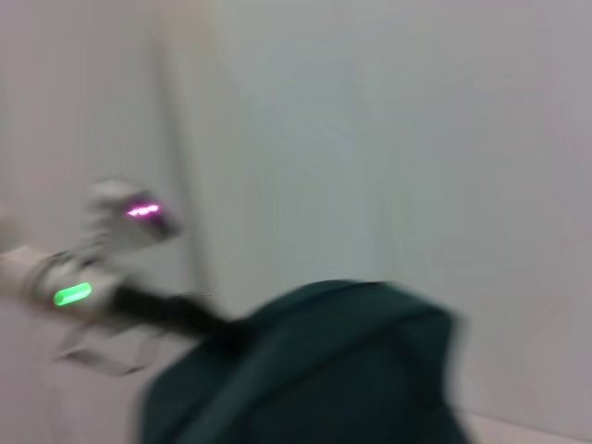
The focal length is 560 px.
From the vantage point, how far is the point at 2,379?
51.75 inches

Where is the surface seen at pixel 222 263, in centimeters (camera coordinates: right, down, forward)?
(-18.0, 8.8, 125.8)

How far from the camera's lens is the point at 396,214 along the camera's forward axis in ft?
2.262

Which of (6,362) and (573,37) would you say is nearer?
(573,37)

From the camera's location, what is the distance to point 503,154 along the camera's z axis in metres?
0.540

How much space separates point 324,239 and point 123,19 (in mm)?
830

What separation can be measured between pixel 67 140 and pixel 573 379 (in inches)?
46.18

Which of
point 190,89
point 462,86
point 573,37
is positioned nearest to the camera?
point 573,37

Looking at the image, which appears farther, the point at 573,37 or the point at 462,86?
the point at 462,86

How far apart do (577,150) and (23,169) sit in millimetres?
1203

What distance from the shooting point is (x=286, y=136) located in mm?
888

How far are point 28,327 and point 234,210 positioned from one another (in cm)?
60.6

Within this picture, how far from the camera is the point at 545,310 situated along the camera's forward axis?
53.5cm

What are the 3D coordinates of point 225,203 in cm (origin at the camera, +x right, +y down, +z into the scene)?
(-16.3, -4.2, 118.0)

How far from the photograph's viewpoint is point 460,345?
25.31 inches

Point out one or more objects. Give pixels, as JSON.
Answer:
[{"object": "bag", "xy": [314, 370]}]

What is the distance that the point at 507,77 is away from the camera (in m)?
0.520

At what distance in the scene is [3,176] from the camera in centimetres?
129.6
